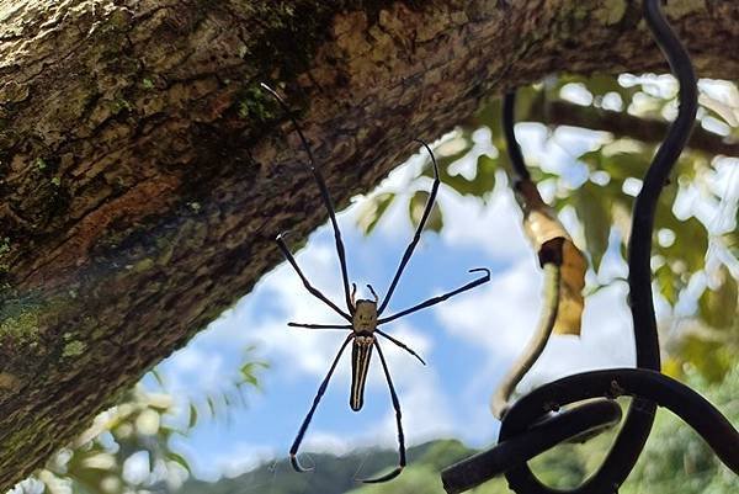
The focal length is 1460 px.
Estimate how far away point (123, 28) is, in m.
0.561
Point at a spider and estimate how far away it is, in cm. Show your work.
Pixel: (361, 312)
Endpoints: (269, 86), (372, 482)
Span in the image = sqrt((372 - 269)^2 + (482 - 86)^2) = 409 px
Real span: about 15.5 cm
Depth = focal length * real span / span in the image = 1460 * 15.5 / 409 = 55.3 cm
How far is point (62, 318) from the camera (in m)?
0.552
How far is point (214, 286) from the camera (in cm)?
60.1
